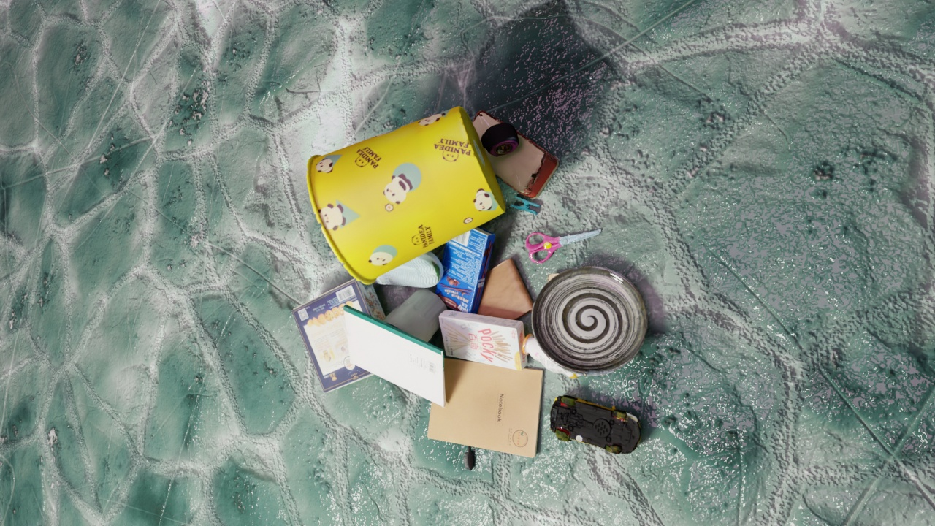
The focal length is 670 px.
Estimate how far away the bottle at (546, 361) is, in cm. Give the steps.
Opposite edges: (524, 337), (574, 379)
True span ~ 10.6 cm
Apparent span = sqrt((574 - 524)**2 + (379 - 337)**2) = 65 px
Distance = focal length * true span / apparent span = 670 * 10.6 / 65 = 109.3 cm
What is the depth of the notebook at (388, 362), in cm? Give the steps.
Opposite edges: (344, 308), (443, 405)
True span ~ 24.7 cm
Apparent span = sqrt((443 - 344)**2 + (405 - 308)**2) = 139 px
Distance = focal length * true span / apparent span = 670 * 24.7 / 139 = 119.1 cm
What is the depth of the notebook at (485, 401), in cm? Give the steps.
Opposite edges: (431, 404), (540, 418)
True span ~ 19.2 cm
Apparent span = sqrt((540 - 431)**2 + (418 - 404)**2) = 110 px
Distance = focal length * true span / apparent span = 670 * 19.2 / 110 = 116.9 cm
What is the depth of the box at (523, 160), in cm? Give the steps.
Opposite edges: (472, 123), (550, 178)
True span ~ 16.5 cm
Apparent span = sqrt((550 - 472)**2 + (178 - 123)**2) = 95 px
Distance = focal length * true span / apparent span = 670 * 16.5 / 95 = 116.4 cm
